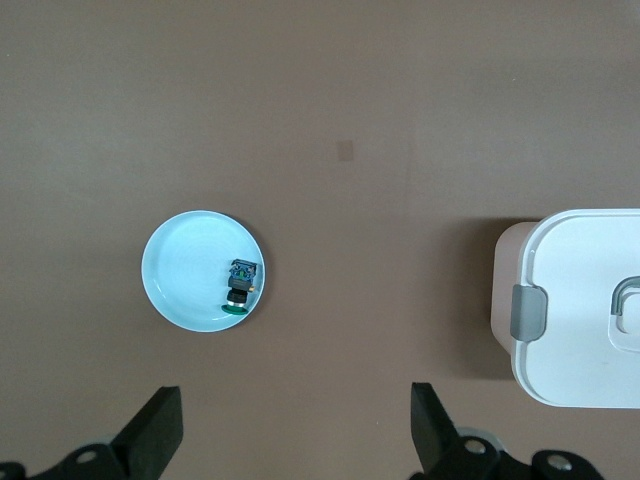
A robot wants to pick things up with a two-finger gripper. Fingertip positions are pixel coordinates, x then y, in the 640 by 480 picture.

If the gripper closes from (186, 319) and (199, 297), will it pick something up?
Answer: No

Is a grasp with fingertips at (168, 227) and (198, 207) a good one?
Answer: No

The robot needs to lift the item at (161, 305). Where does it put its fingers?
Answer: [[217, 293], [238, 335]]

